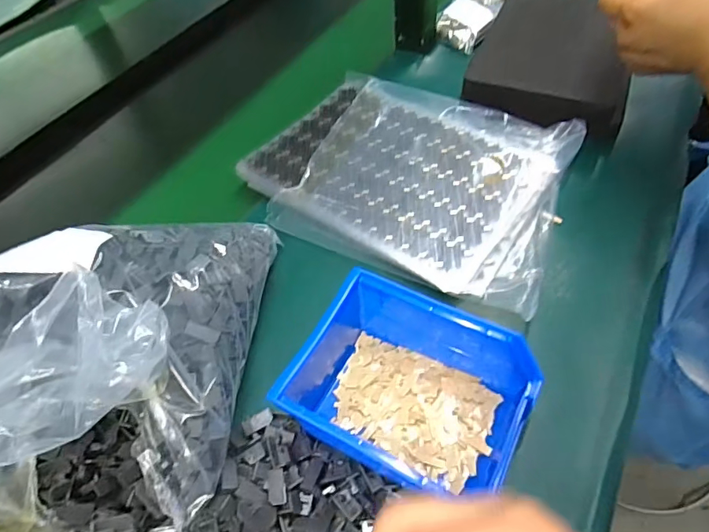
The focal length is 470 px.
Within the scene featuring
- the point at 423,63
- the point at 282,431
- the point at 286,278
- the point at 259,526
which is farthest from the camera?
the point at 423,63

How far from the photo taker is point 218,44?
2.488ft

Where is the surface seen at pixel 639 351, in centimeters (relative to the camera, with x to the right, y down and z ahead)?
(21.1, 6.3, 34.7)

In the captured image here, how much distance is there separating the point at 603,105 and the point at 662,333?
0.878 feet

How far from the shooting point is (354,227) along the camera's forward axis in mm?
417

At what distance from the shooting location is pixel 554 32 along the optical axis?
22.19 inches

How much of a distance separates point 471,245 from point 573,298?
9.1 cm

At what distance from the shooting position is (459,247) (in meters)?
0.398

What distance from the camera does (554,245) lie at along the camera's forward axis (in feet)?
1.353

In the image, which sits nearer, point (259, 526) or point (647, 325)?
point (259, 526)

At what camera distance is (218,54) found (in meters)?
0.764

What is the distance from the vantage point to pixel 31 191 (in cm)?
53.2

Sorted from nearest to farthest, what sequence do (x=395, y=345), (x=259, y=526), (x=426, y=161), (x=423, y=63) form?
(x=259, y=526) < (x=395, y=345) < (x=426, y=161) < (x=423, y=63)

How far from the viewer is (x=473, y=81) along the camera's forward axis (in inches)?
19.94

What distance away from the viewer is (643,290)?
1.249 feet

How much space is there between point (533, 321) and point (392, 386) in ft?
0.411

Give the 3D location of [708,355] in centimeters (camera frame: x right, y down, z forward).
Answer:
(39.9, 10.1, 52.8)

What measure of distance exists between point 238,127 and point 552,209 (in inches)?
14.55

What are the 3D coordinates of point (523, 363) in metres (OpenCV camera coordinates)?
(0.108, 0.062, 0.298)

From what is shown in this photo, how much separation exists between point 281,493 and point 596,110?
454 mm

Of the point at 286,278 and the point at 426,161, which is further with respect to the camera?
the point at 426,161

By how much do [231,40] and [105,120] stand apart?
0.893ft
